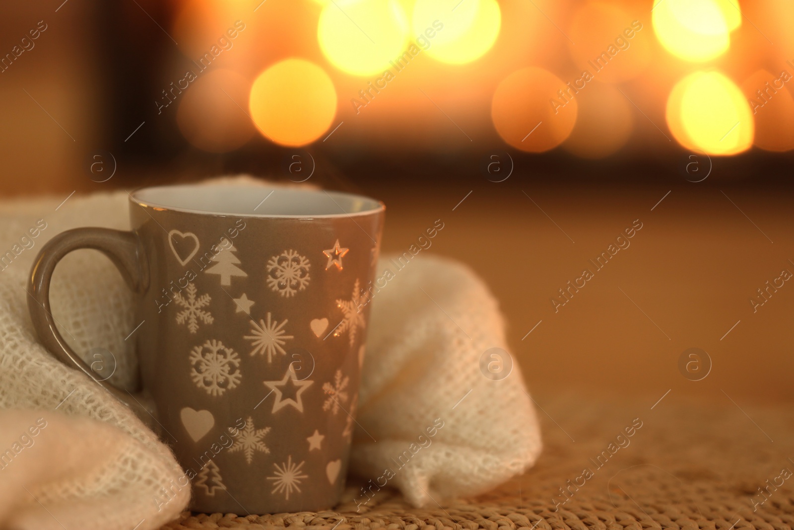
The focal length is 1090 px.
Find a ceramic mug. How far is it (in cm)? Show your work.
Position in the image: (240, 333)
Edges: (190, 185), (297, 509)
Apparent size = sqrt((297 - 190)^2 + (509 - 185)^2) = 341 px
True size: about 11.5 cm
Depth = focal length * true size / apparent size = 1090 * 11.5 / 341 = 36.8 cm
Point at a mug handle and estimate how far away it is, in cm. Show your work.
Position in the image: (42, 307)
Edges: (75, 228), (150, 426)
Apparent size = sqrt((150 - 75)^2 + (426 - 228)^2) = 212 px
True size: about 7.1 cm
Depth = focal length * true size / apparent size = 1090 * 7.1 / 212 = 36.5 cm
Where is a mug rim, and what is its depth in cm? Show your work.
Position in the image: (246, 190)
Edges: (129, 195), (384, 205)
Apparent size = sqrt((384 - 129)^2 + (205 - 195)^2) = 255 px
True size: about 9.4 cm
Depth = focal length * true size / apparent size = 1090 * 9.4 / 255 = 40.2 cm
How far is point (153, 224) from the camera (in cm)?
36.5
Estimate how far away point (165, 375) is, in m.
0.371
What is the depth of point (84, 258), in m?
0.394
